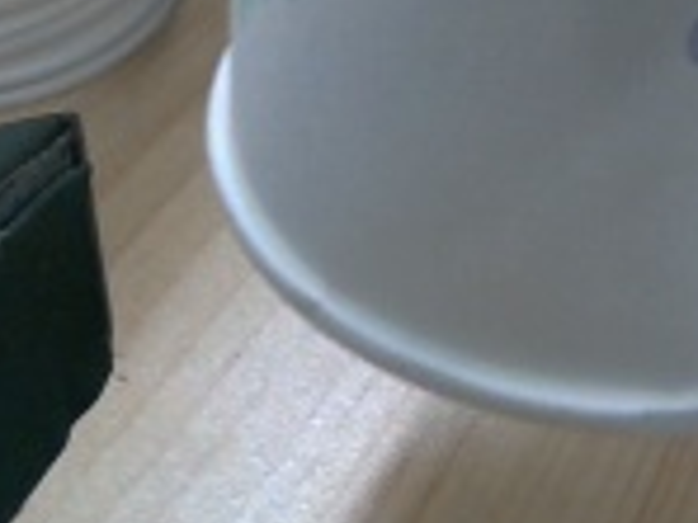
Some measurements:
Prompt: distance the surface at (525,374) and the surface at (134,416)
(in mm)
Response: 82 mm

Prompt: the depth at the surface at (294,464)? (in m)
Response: 0.153 m

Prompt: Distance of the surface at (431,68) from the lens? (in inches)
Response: 3.1 in

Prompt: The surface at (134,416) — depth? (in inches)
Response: 6.3 in

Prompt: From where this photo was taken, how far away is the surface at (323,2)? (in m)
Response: 0.082 m

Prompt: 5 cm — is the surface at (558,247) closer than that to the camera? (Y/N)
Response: N

